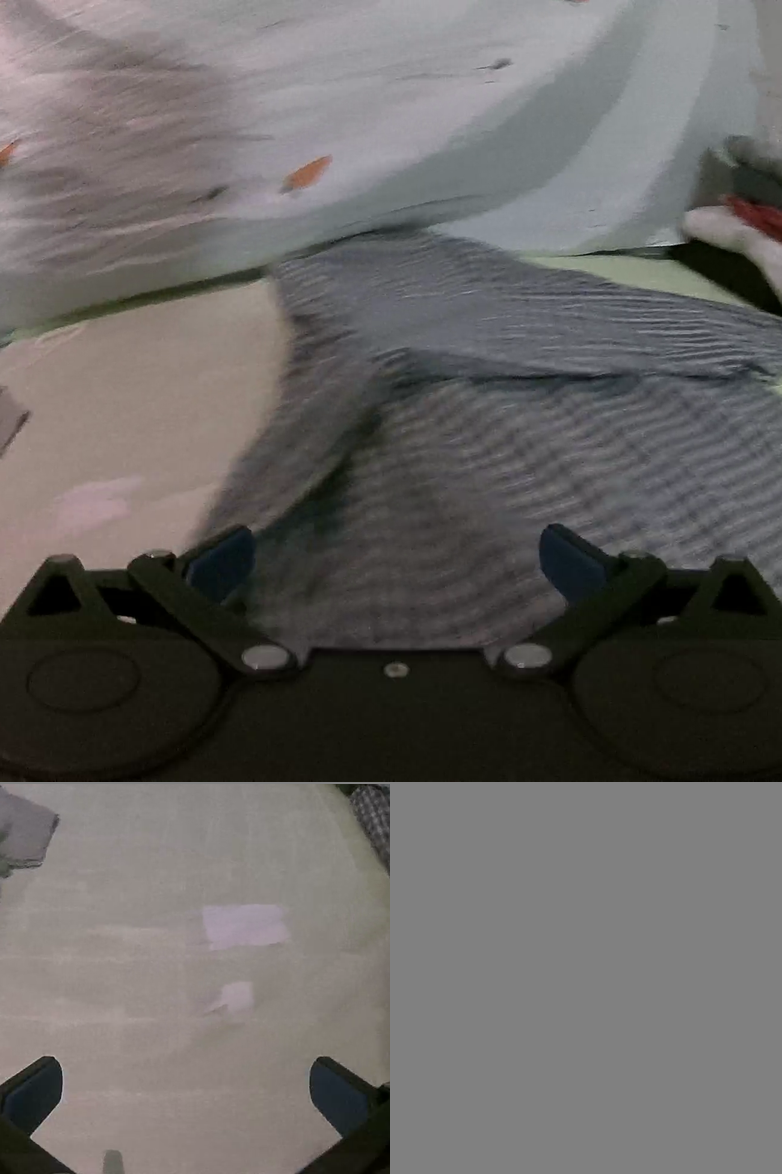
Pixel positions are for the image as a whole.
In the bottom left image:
please estimate depth for the bed located at 130,902
Roughly is fine.
Answer:
Approx. 12 inches
Roughly how much farther back than the surface at 107,980 is the surface at 172,816? Roughly is fine.
Answer:
Approx. 4 inches
ok so the surface at 372,1129 and the surface at 319,879, which one is further away from the camera in this shot
Answer:
The surface at 319,879
i need the depth for the surface at 336,1077
Roughly is fine.
Answer:
Approx. 5 inches
